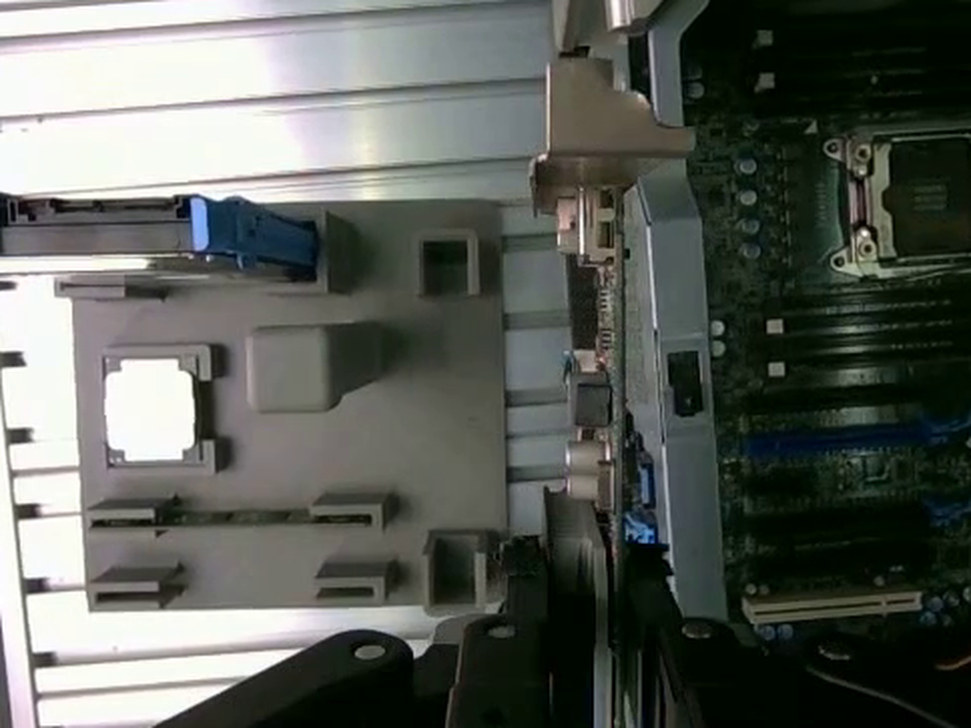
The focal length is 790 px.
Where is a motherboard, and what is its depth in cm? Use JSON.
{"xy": [939, 195], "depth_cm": 38.5}
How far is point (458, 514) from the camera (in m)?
0.407
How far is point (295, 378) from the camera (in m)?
0.262
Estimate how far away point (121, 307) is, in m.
0.397
